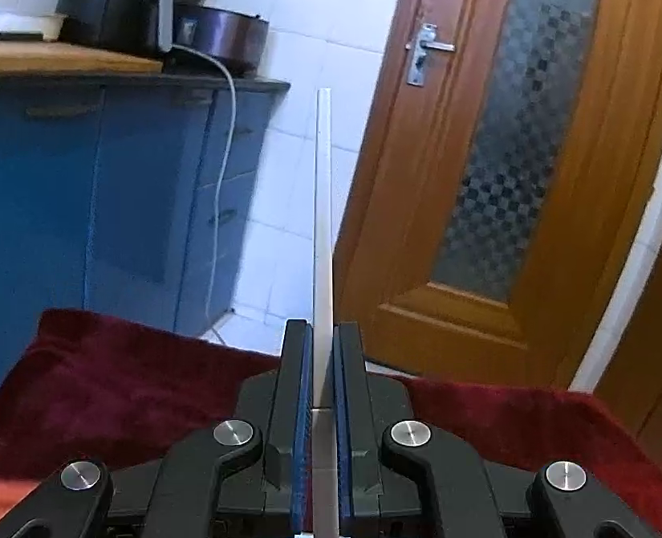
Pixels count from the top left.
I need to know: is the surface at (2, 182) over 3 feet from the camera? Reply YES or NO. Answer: NO
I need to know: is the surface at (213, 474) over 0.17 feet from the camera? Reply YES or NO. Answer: YES
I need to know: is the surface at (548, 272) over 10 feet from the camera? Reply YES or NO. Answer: NO
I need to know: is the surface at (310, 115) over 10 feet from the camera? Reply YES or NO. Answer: NO
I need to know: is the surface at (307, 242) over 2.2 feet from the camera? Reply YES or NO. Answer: YES
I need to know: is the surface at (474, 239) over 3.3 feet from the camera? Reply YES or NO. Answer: YES
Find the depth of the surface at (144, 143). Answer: approx. 2.8 feet
